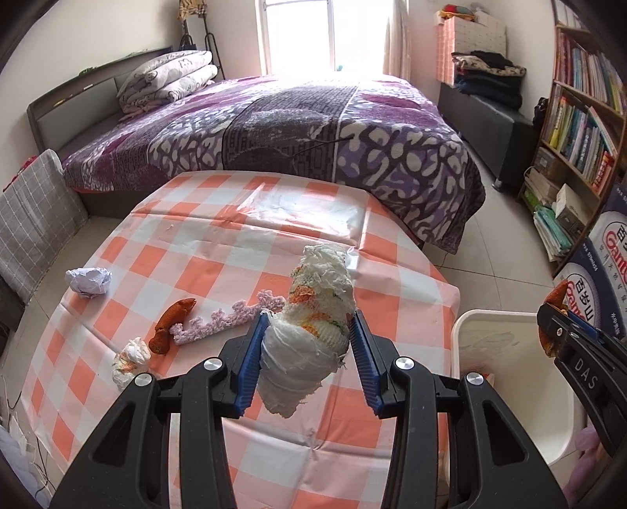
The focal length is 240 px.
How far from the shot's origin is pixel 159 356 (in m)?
0.224

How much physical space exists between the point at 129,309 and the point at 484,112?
1601 mm

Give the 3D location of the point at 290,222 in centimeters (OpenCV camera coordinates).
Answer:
(-2.6, -5.4, 34.6)

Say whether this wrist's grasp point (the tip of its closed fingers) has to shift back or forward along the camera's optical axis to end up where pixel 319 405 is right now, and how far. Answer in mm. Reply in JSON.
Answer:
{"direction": "forward", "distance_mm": 63}

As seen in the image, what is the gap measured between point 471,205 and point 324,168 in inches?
13.69

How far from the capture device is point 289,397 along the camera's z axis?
9.6 cm

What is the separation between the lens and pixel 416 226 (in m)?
0.439

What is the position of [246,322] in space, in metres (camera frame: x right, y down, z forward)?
(-0.068, 0.069, 0.251)

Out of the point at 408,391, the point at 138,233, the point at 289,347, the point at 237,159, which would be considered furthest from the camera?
the point at 237,159

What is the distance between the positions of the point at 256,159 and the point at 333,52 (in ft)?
7.244

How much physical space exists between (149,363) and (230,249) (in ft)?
0.615

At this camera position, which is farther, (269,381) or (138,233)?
(138,233)

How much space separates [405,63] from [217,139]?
2.057 m

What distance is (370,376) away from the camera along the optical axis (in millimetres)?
76

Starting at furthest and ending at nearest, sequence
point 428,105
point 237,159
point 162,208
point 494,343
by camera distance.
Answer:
point 428,105 → point 237,159 → point 162,208 → point 494,343

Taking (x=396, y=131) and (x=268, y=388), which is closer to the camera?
(x=268, y=388)

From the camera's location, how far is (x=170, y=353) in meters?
0.228

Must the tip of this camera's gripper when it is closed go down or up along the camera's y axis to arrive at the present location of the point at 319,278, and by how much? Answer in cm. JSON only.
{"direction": "up", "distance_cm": 2.6}

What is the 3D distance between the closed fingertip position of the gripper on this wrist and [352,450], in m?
0.143

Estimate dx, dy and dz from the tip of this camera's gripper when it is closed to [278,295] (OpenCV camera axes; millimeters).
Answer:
(-35, 6, 145)

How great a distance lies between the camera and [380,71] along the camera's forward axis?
1.696 m

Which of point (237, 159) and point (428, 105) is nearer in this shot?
point (237, 159)

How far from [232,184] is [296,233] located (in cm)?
20.7

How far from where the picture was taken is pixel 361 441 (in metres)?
0.167

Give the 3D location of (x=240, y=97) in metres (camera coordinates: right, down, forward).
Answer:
(-0.253, -0.601, 0.725)

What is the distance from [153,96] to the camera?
108.2 centimetres

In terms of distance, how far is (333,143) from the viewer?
433mm
